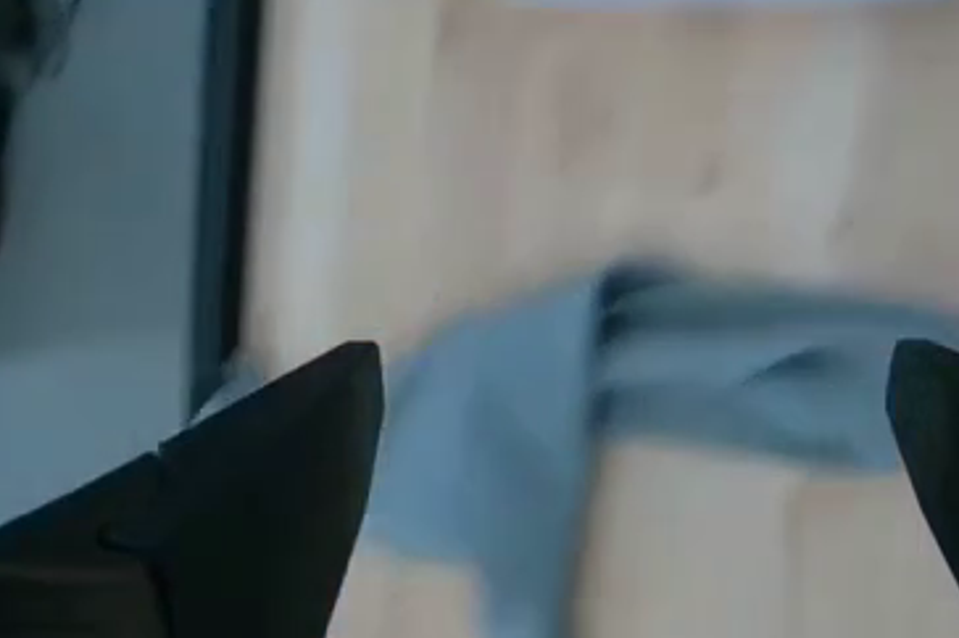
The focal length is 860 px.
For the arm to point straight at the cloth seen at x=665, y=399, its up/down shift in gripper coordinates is 11 cm down.
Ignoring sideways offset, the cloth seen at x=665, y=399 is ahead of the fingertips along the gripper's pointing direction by 18 cm.
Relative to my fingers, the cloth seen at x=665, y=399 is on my right.
